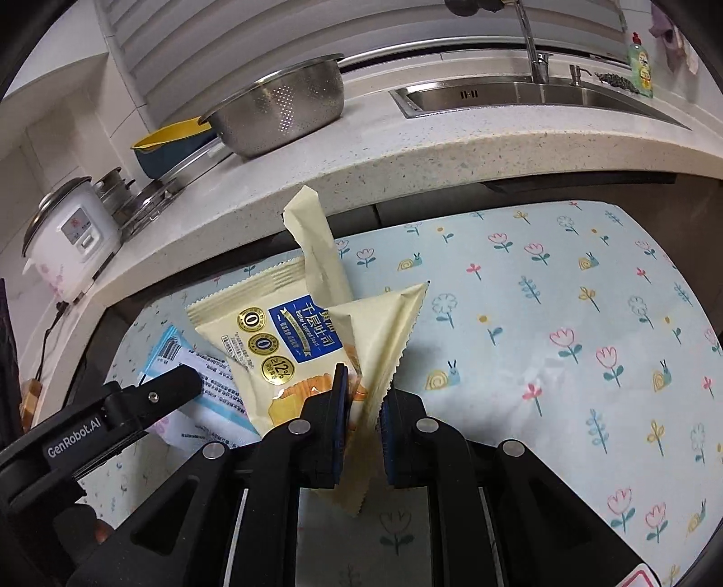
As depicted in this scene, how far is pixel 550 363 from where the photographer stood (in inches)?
4.79

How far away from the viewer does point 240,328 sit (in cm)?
14.1

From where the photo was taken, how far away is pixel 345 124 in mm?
339

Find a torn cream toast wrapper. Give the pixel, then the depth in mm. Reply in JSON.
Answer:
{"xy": [289, 343], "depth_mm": 141}

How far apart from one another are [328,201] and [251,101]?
247 millimetres

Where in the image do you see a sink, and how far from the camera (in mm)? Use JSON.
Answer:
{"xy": [542, 95], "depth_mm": 434}

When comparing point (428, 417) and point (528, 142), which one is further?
point (528, 142)

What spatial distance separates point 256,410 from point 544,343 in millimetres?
162

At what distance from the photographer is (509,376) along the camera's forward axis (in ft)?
0.416

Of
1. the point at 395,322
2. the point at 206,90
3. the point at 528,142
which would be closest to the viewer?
the point at 395,322

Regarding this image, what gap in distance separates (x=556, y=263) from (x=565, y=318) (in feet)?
0.159

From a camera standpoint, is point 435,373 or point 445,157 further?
point 445,157

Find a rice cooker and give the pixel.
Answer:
(68, 235)

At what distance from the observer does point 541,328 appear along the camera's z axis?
0.137 m

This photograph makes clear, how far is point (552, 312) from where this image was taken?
0.140 m

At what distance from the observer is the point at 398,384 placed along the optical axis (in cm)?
14.7

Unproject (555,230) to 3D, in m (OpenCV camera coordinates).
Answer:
(0.154, -0.059, 0.181)

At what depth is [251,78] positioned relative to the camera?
0.560 m

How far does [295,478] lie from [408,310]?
0.072 metres

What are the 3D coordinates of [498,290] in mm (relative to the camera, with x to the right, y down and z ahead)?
(86, -9, 165)
